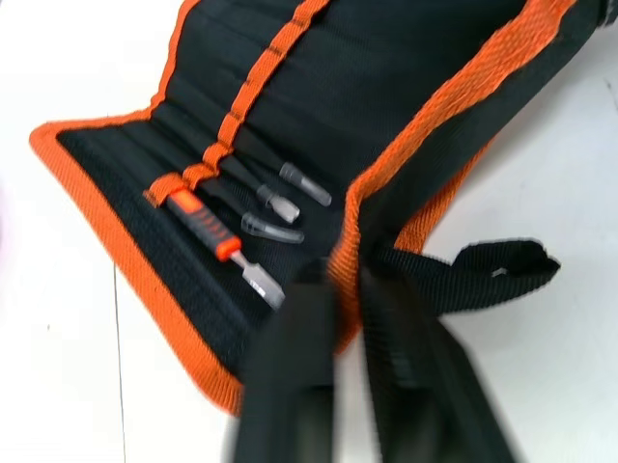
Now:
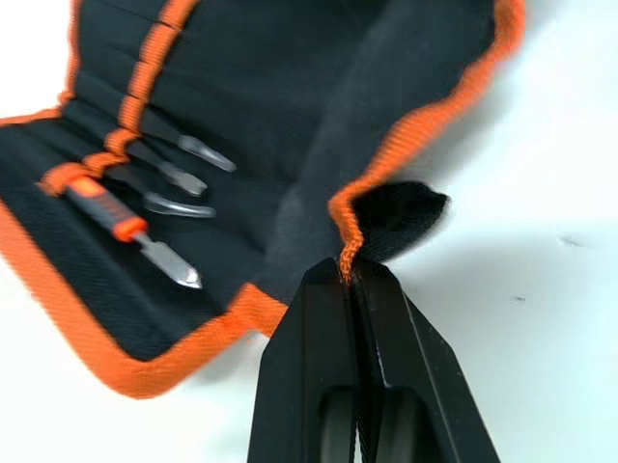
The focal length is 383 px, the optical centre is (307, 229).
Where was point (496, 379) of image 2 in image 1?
out of view
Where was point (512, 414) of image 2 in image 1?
out of view
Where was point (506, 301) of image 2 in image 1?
out of view
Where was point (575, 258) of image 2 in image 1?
out of view
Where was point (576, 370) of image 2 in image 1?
out of view
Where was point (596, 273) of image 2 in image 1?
out of view
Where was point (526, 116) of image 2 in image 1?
out of view
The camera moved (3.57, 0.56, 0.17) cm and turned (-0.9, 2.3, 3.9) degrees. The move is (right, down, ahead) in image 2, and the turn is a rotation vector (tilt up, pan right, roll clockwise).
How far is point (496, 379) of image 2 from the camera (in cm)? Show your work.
In image 1: out of view, so can't triangulate
Estimated depth ≈ 8.8 cm
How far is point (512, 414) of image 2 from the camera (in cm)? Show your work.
In image 1: out of view, so can't triangulate
Estimated depth ≈ 8.5 cm
